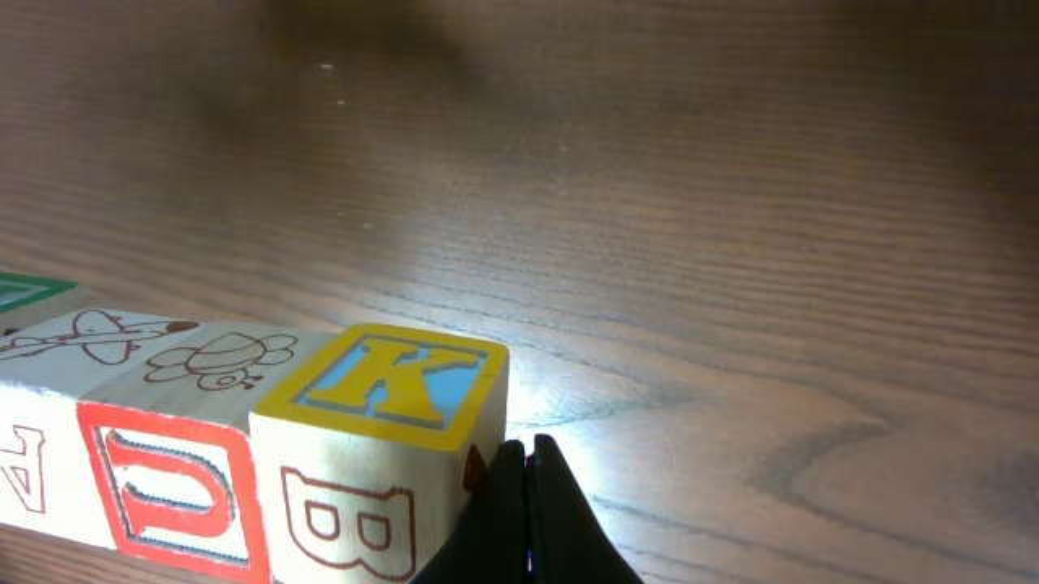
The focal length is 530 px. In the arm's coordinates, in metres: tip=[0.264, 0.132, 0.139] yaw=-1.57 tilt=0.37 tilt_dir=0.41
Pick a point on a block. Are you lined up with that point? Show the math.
Block: pixel (344, 471)
Where the gripper would land: (566, 335)
Offset right in the picture ~ -0.021 m
Offset up in the picture ~ 0.010 m, after correcting for the viewing angle (in raw pixels, the point is below the landing spot)
Picture right, in the arm's axes = (cos(yaw), sin(yaw)) = (cos(-1.57), sin(-1.57)) = (0.001, -1.000)
Picture up, in the arm's axes = (-sin(yaw), cos(yaw)) = (1.000, 0.001)
Move = offset right * picture right + offset up * picture up = -0.021 * (0.001, -1.000) + 0.010 * (1.000, 0.001) = (0.010, 0.021) m
New position = tip + move = (0.264, 0.132) + (0.010, 0.021) = (0.274, 0.153) m
Distance to move = sqrt(0.010**2 + 0.021**2) = 0.023 m
Lined up (within 0.02 m)? 0.023 >= 0.02, so no
